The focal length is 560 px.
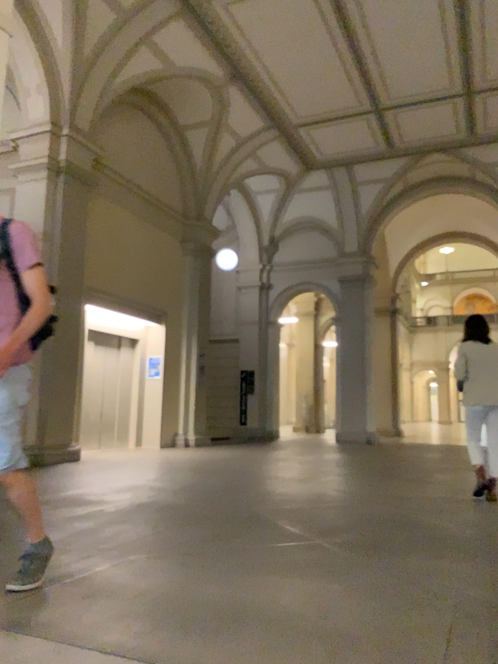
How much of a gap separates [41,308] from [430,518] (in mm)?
3012

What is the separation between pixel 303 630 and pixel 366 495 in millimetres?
2878

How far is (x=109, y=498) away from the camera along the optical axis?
14.5ft

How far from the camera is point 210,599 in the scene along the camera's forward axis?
229cm

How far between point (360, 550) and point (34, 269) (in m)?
2.25

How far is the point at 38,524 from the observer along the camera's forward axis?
2496mm

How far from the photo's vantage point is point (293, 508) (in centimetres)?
421

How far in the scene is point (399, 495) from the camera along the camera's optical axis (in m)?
4.75

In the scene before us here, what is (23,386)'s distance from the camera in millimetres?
2273

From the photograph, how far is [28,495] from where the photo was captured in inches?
94.1

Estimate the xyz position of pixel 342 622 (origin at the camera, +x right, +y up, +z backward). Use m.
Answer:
(0.34, -1.09, -2.08)

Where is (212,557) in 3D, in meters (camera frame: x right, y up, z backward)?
(-0.19, -1.18, -2.89)

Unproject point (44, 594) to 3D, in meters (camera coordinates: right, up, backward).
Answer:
(-0.86, -1.10, -2.32)

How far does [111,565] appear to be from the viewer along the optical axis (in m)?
2.72

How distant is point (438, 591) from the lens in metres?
2.44
